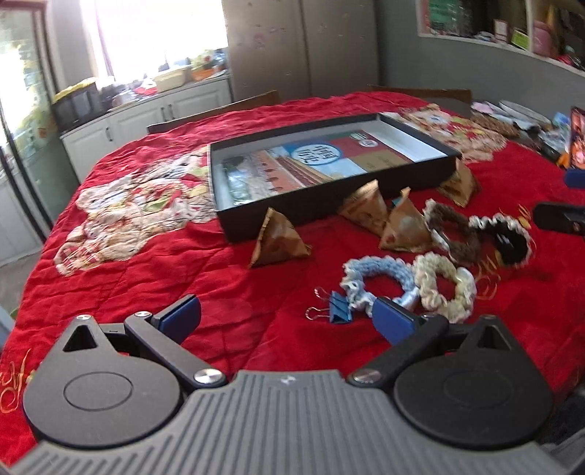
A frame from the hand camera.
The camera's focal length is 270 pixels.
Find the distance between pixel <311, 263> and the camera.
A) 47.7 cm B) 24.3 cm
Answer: B) 24.3 cm
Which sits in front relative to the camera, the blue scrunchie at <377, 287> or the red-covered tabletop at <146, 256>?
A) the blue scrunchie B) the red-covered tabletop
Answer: A) the blue scrunchie
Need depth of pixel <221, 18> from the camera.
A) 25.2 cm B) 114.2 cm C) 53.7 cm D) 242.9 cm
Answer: B) 114.2 cm
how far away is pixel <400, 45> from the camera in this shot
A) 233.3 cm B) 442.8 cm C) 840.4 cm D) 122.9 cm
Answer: D) 122.9 cm
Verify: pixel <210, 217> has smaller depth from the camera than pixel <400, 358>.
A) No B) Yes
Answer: A) No
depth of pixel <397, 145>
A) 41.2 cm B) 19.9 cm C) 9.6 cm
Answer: A) 41.2 cm
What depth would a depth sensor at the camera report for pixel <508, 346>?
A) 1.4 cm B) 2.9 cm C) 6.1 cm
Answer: C) 6.1 cm
